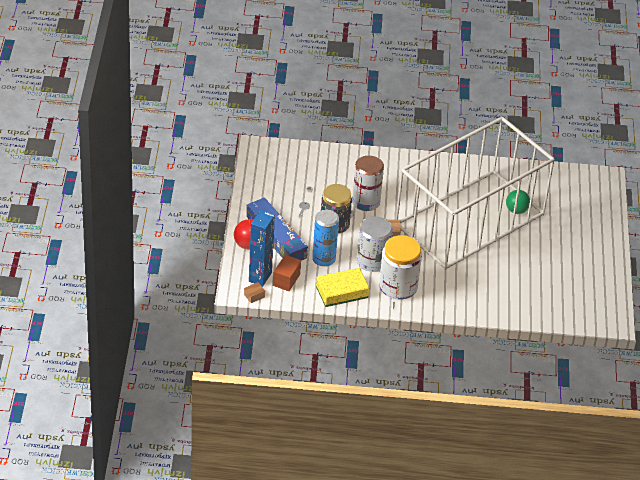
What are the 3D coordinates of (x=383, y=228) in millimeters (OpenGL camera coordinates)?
(140, 25, -4374)

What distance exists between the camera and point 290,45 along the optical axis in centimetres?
604.6

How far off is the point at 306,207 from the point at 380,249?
0.871ft

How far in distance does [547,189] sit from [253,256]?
2.341ft

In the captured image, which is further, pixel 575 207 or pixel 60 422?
pixel 60 422

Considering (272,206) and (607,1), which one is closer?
(272,206)

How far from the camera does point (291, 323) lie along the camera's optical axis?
5232mm

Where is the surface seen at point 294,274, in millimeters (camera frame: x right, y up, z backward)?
(-56, -76, -4367)

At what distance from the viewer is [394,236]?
14.236 feet

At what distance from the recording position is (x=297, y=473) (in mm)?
4162

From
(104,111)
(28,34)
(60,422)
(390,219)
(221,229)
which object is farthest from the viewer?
(28,34)

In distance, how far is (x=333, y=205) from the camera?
4444 millimetres

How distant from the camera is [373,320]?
433.6 cm

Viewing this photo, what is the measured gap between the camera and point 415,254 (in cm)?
430.1

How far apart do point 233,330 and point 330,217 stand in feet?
3.052

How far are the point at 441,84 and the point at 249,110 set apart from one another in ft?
1.948

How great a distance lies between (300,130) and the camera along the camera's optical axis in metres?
5.774
